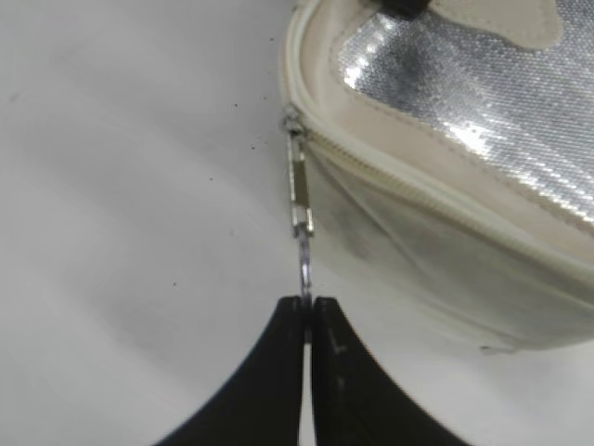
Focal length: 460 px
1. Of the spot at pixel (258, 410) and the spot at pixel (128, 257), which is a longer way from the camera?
The spot at pixel (128, 257)
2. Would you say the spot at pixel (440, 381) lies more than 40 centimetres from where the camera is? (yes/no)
No
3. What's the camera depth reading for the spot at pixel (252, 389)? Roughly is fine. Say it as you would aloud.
Eight centimetres
